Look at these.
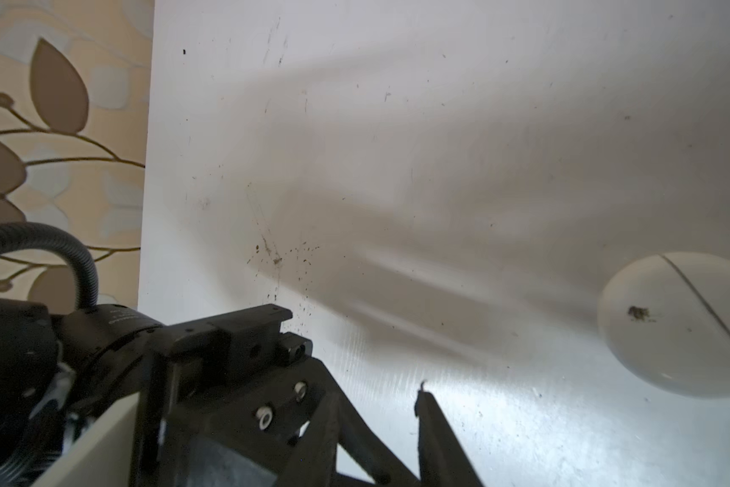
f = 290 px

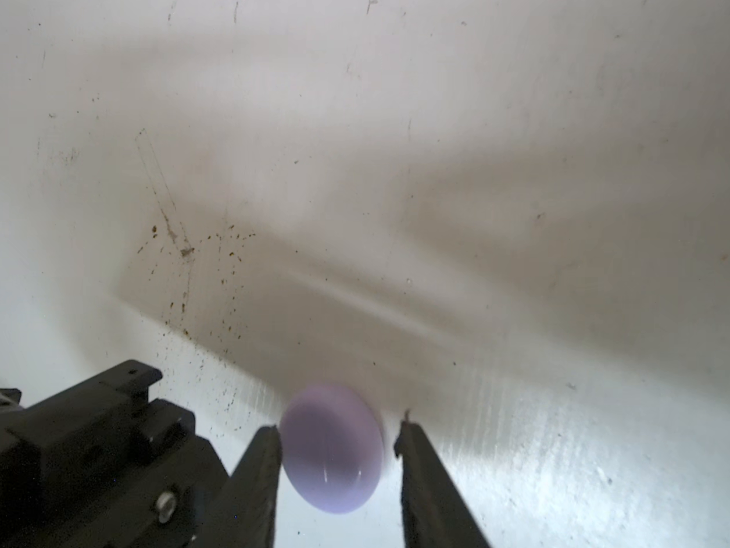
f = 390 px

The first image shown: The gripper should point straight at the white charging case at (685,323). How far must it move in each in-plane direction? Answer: 11.0 centimetres to the right; 2.0 centimetres up
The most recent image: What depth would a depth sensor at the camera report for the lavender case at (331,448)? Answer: 16.0 centimetres
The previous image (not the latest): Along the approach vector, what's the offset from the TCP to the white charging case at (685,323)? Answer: 1.5 centimetres
